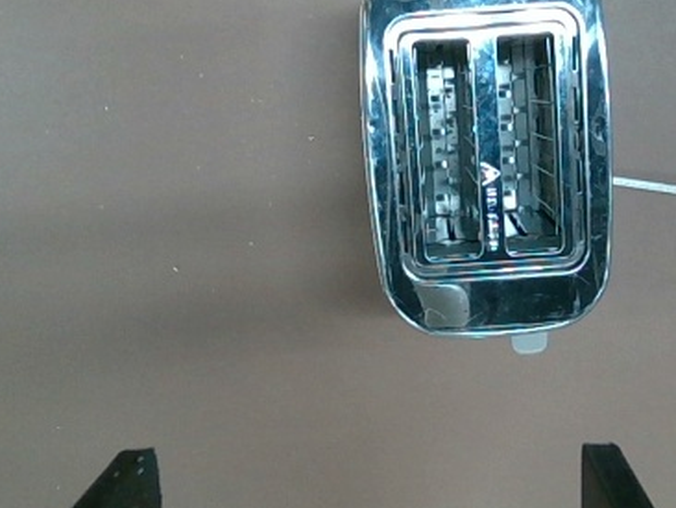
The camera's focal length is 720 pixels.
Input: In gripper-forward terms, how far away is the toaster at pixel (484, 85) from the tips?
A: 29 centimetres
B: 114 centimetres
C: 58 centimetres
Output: A: 29 centimetres
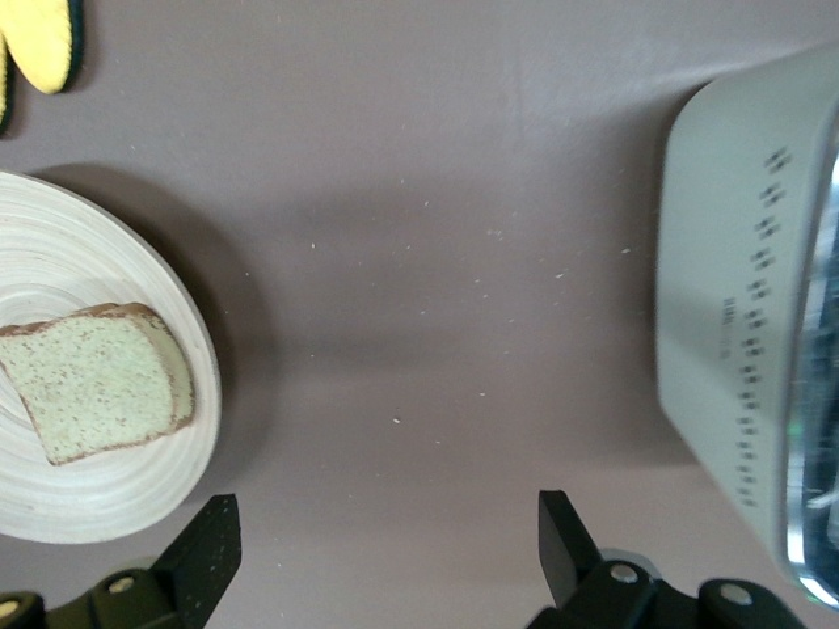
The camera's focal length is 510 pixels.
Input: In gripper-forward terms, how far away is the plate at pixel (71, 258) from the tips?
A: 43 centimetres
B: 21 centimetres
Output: B: 21 centimetres
